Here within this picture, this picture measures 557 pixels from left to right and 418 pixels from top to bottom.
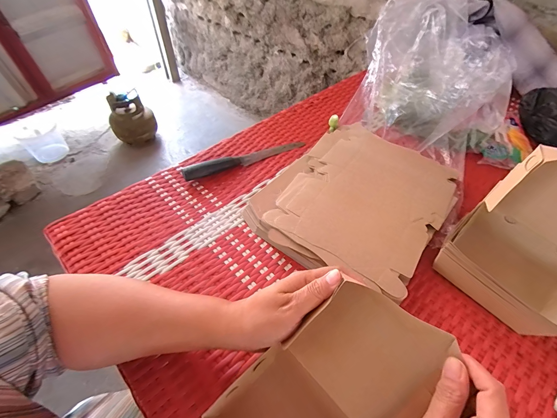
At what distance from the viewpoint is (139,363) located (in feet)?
1.01

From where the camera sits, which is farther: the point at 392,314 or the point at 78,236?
the point at 78,236

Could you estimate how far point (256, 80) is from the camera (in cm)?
177.4

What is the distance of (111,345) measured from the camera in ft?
0.89

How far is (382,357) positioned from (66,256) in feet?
1.39

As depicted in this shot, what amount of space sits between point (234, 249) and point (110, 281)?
0.17 m

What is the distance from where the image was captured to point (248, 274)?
389mm

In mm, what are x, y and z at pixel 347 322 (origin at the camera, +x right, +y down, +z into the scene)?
(63, 104, 249)

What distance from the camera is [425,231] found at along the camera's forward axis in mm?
406

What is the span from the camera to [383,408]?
0.766 feet

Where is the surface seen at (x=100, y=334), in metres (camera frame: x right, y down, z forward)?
(-0.175, 0.124, 0.269)

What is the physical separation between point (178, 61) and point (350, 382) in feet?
8.64

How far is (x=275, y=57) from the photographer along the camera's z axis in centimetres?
157.1

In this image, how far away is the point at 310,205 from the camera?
1.403 feet

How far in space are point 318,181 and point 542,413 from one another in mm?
385

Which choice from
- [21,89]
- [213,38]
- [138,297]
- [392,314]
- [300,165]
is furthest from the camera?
[213,38]

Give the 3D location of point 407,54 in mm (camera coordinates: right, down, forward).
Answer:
(268, -322, 569)

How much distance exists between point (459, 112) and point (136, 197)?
25.36 inches

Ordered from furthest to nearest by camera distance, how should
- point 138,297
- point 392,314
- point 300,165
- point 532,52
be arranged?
1. point 532,52
2. point 300,165
3. point 138,297
4. point 392,314

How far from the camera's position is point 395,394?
0.766ft

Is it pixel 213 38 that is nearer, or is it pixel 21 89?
pixel 21 89

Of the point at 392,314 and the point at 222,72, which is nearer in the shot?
the point at 392,314

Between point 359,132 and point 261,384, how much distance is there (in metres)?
0.49
